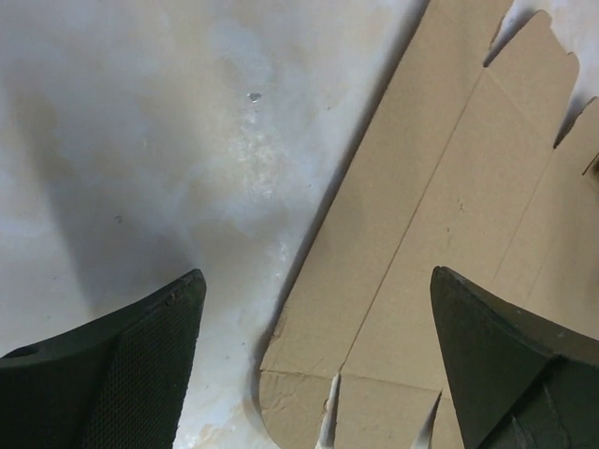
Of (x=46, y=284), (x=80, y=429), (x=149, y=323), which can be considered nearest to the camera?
(x=80, y=429)

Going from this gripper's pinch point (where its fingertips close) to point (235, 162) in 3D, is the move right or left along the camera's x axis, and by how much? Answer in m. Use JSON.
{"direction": "left", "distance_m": 0.031}

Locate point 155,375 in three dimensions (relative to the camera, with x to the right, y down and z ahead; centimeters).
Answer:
(-3.7, 3.9, 10.6)

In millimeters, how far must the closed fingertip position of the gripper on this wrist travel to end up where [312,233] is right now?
31

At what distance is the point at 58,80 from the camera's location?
0.120 meters

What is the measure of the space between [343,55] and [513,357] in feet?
0.420

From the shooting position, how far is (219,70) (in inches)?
5.55

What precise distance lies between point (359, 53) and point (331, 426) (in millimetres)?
183

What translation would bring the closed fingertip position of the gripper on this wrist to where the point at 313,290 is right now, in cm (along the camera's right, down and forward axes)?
(-0.1, 1.1, 3.4)

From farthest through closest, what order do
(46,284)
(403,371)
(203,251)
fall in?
(403,371), (203,251), (46,284)

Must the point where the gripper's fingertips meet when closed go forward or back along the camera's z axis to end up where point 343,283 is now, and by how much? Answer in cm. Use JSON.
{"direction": "forward", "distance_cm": 4.2}

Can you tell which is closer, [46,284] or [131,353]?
[131,353]

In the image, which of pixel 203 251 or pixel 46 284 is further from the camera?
pixel 203 251

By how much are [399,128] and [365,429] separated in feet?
0.543

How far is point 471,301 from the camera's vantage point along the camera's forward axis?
0.109m

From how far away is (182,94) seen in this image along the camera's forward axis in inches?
5.39

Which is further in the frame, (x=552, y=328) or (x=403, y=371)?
(x=403, y=371)

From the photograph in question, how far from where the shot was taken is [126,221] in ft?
0.453

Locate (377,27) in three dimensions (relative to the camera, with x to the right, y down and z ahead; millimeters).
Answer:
(33, -83, 167)

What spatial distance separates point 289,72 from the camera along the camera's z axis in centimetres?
15.3

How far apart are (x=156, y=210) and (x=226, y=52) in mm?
59

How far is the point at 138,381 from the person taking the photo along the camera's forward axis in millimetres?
95

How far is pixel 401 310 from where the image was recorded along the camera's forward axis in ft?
0.710

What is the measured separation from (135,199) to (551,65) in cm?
23.9

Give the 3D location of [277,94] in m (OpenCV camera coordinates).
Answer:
(-0.008, -0.049, 0.153)

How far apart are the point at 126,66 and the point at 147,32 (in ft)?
0.042

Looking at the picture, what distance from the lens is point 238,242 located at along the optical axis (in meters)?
0.160
